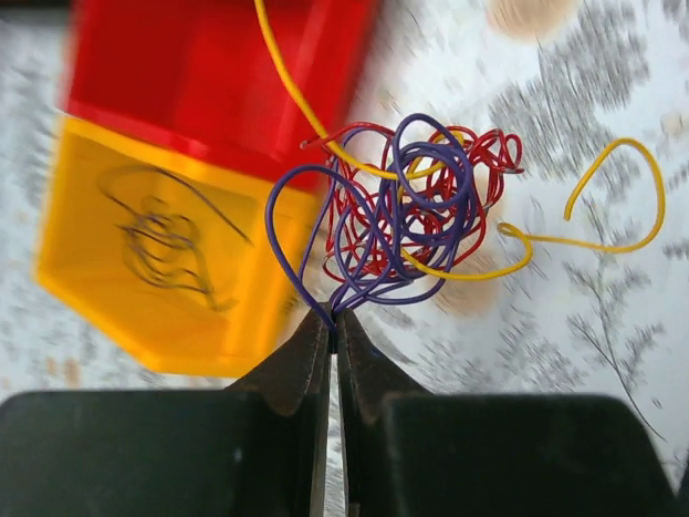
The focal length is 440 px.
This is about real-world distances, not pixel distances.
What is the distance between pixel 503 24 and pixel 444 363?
18.1 centimetres

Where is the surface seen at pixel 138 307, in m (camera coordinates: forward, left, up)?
(0.297, 0.143, -0.034)

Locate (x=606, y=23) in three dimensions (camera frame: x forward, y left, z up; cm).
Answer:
(20.1, -12.1, 10.9)

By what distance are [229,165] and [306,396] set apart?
18.0 centimetres

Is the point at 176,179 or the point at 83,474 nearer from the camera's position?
the point at 83,474

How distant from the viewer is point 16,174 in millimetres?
469

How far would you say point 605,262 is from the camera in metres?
0.203

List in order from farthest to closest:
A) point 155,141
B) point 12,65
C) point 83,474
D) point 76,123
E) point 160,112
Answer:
point 12,65 → point 160,112 → point 76,123 → point 155,141 → point 83,474

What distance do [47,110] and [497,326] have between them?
47.5 cm

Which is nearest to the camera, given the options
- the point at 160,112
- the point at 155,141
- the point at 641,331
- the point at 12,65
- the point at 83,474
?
the point at 83,474

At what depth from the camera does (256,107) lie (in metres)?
0.301

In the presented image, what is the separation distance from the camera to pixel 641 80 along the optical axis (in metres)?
0.195

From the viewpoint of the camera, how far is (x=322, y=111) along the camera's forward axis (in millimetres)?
236

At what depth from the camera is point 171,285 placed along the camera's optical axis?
0.332 metres

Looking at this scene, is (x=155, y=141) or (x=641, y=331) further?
(x=155, y=141)

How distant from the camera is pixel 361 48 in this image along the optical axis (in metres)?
0.242

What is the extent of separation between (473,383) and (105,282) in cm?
26.3

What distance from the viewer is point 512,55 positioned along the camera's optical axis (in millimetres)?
221

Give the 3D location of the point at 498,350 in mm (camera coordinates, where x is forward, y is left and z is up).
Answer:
(227, -80, -48)

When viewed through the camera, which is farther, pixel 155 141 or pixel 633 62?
pixel 155 141

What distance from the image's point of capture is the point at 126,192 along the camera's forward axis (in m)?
0.322

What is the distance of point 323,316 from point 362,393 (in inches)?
2.18

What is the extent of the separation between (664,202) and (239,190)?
0.202 m
